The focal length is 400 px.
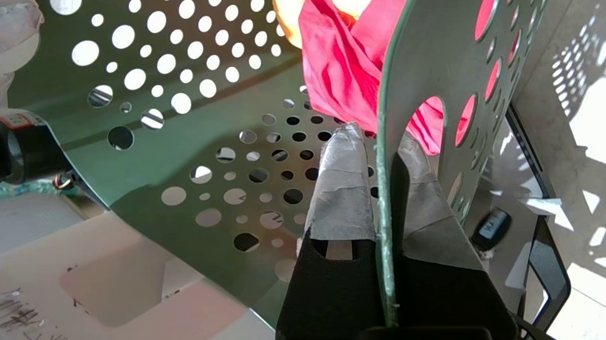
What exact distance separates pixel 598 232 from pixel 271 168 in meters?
0.616

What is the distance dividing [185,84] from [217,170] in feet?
0.228

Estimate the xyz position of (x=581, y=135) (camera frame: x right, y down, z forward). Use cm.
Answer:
(44.9, -5.6, 60.8)

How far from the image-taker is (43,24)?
0.719ft

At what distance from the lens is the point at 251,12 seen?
306 millimetres

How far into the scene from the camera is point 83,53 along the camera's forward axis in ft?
0.788

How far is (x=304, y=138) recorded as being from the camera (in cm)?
31.0

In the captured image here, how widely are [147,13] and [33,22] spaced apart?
0.061m

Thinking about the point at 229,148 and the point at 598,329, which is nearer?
the point at 229,148

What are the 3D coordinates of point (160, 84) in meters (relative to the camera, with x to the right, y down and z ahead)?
(-0.099, -0.060, 0.286)

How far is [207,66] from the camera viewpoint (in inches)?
11.98

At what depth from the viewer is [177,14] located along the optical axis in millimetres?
269

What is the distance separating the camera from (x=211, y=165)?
0.288 meters

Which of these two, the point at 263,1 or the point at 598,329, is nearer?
the point at 263,1

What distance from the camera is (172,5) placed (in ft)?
0.862

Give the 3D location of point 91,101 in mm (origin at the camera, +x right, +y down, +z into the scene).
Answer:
(-131, -43, 259)

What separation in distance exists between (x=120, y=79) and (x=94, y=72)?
1.6cm

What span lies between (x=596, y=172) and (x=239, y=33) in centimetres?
61.2

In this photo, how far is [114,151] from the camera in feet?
0.910

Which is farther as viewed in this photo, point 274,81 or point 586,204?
point 586,204

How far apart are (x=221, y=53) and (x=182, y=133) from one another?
68 millimetres
